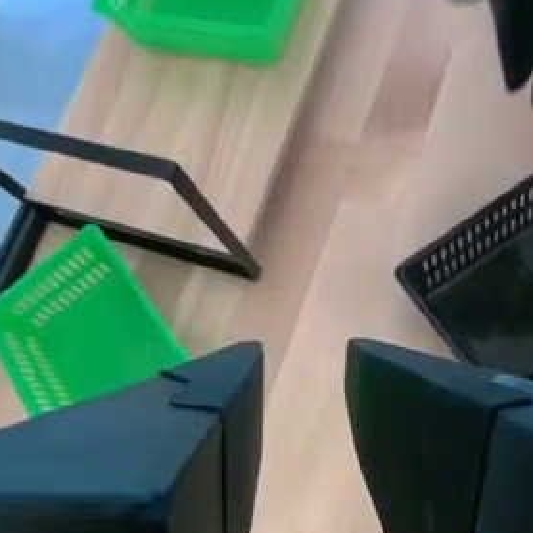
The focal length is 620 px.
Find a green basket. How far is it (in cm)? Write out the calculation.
Location: (77, 332)
Edge pixels: (10, 379), (141, 289)
Size in the image = sqrt((141 - 10)^2 + (379 - 289)^2) = 159 px
Actual size ≈ 11.7 cm
Distance = focal length * actual size / size in the image = 620 * 11.7 / 159 = 45.6 cm
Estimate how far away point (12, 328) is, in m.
0.47
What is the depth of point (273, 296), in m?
0.46
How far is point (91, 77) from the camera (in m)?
0.52
